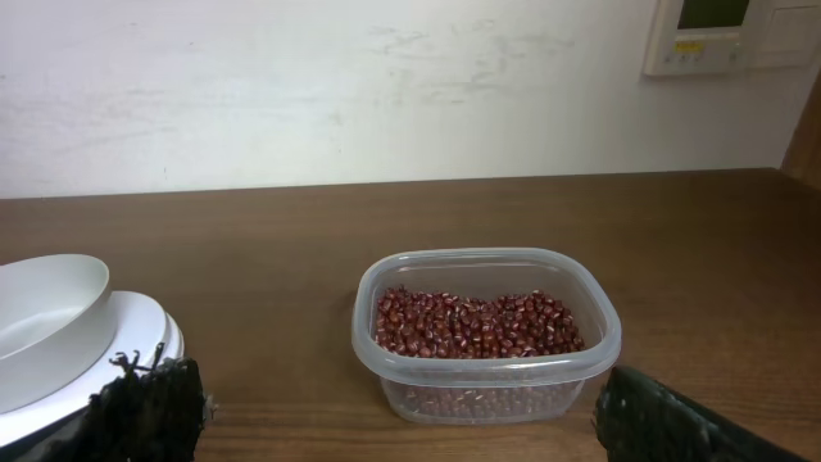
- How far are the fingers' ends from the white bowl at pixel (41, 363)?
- About 266mm
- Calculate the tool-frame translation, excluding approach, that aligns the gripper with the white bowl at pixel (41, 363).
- Left 216mm, then down 102mm
